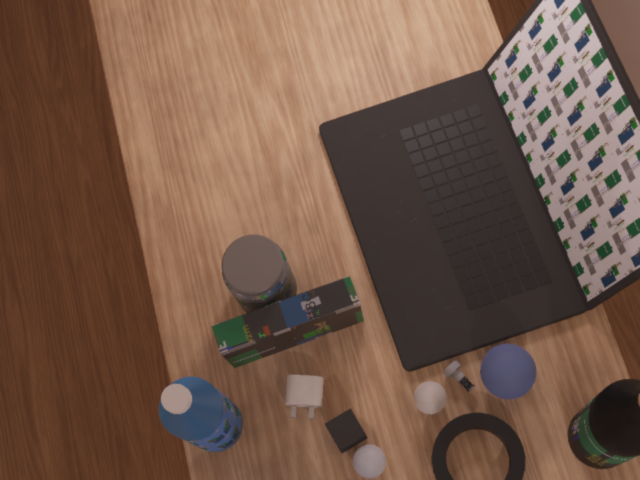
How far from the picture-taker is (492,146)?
1.269m

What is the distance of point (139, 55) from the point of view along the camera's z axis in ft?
4.525

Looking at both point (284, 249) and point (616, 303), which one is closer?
point (284, 249)

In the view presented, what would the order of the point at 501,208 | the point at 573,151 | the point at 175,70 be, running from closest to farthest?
the point at 573,151
the point at 501,208
the point at 175,70

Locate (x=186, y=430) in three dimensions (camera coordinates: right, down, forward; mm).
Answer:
(-145, 206, 1039)

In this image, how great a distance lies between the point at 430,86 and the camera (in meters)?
1.308

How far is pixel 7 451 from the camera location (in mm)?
1848

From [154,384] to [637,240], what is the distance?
1069 millimetres

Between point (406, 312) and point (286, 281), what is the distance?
0.539 feet

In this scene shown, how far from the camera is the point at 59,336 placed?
6.267ft

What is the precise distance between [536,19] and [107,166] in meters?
1.103

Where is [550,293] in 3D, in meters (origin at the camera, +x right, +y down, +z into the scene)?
(0.289, 0.067, 1.201)

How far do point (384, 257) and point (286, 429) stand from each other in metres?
0.251

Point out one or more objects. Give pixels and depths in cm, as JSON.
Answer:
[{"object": "bottle", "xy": [200, 414], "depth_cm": 103.2}, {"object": "jar", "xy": [257, 272], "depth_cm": 113.2}]

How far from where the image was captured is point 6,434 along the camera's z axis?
1859 millimetres

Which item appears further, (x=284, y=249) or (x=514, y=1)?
(x=514, y=1)

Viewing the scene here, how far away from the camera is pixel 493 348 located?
45.39 inches

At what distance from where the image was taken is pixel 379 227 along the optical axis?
125.0 cm
